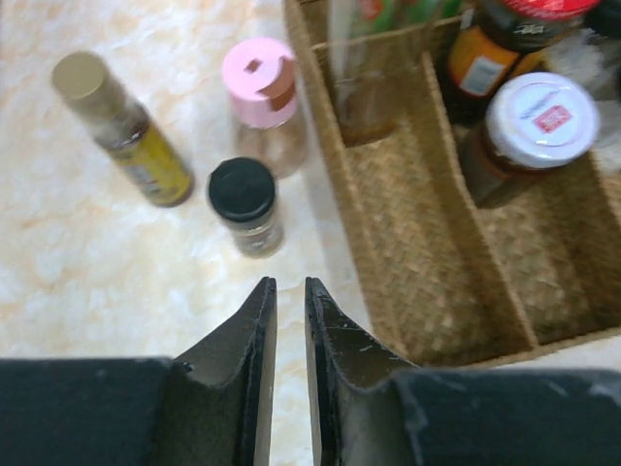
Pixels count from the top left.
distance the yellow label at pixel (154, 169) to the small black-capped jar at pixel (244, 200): 8.5 cm.
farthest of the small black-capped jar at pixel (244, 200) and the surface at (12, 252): The surface at (12, 252).
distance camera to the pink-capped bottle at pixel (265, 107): 26.0 cm.
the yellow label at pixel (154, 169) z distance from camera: 28.2 cm.
